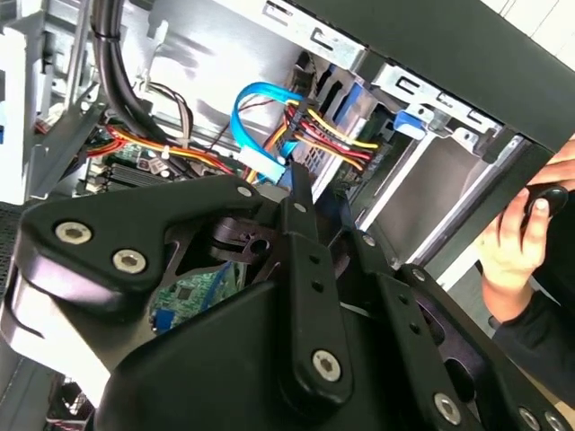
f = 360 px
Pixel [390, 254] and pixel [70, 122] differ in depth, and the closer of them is pixel [70, 122].
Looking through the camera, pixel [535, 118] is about 7.2 in away.
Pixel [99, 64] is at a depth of 6.8 in.
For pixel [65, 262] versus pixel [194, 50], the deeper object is pixel [194, 50].
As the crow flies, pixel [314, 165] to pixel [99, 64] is 5.3 in.
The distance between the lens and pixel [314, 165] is 9.4 in.
